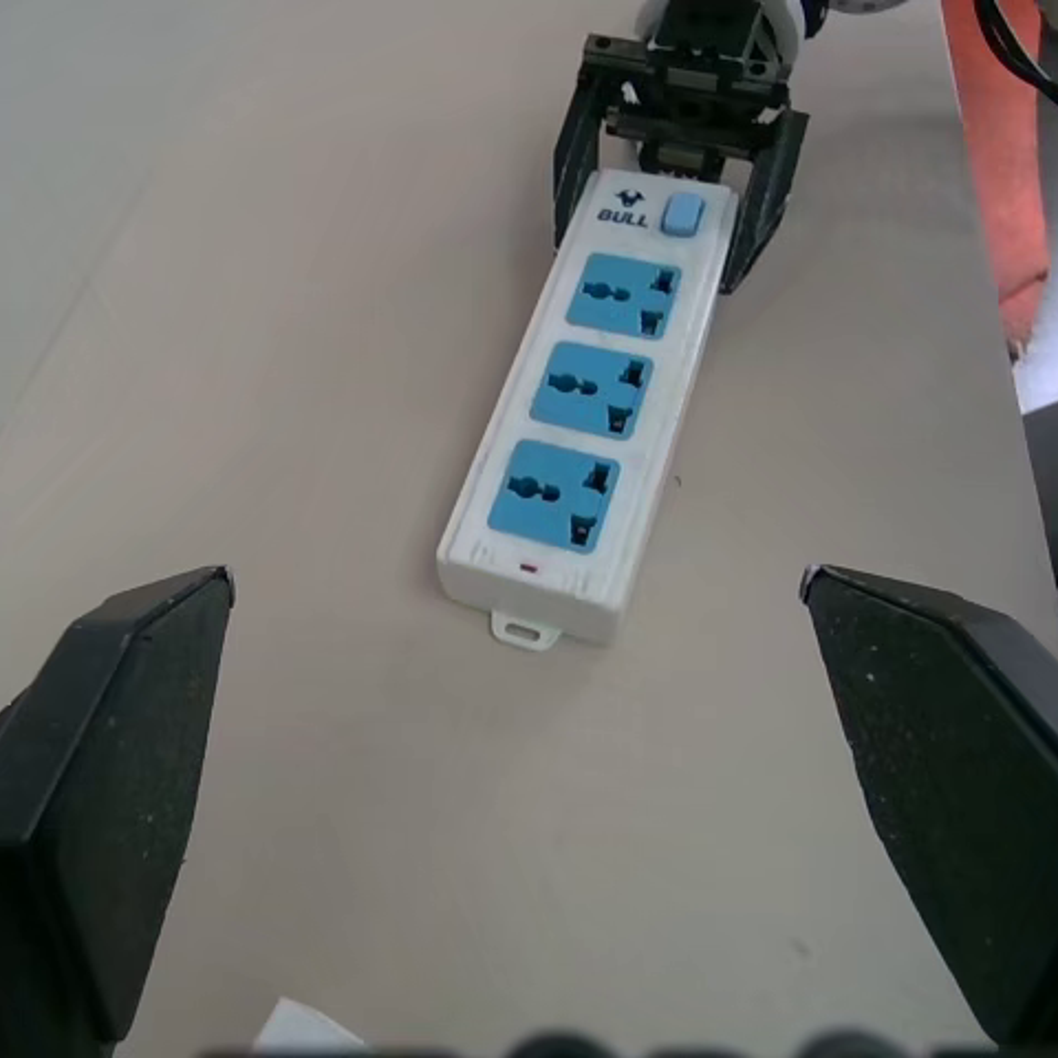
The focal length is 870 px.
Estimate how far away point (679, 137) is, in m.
0.335
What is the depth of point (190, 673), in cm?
8.9
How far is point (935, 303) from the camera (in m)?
0.319
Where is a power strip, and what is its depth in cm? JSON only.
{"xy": [545, 541], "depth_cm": 25.2}
